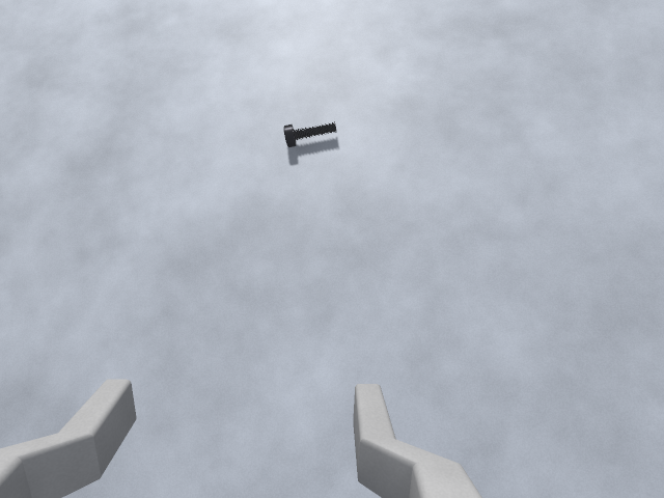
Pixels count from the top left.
**Which direction and how far sideways to align the fingertips with the surface at (181, 258)? Measure in cm. Digits only. Count right as positive.**
-6.5

**Robot self-check: advance 56 cm in gripper direction; still short of the surface at (106, 67)? (yes/no)**
no

**Along the approach axis, how far is the bolt located at (306, 133) ahead of the jaws? Measure in cm. Digits only.**
16.9

**For the fingertips to meet the surface at (129, 437), what sideways, vertical and forward/back shift is required? Measure in cm. Digits only. Positive means right and up and forward.**
-8.2, -7.3, 6.2

